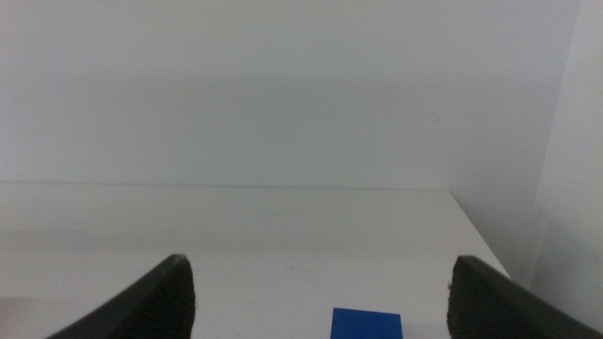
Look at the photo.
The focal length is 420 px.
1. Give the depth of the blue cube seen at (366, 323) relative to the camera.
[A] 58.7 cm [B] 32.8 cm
B
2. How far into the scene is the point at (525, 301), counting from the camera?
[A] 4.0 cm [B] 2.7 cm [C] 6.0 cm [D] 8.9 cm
D
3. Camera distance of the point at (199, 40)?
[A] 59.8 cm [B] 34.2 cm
A
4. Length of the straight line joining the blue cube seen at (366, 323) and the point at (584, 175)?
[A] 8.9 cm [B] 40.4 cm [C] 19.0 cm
B
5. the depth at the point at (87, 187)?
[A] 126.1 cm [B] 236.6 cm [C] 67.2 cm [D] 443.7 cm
C
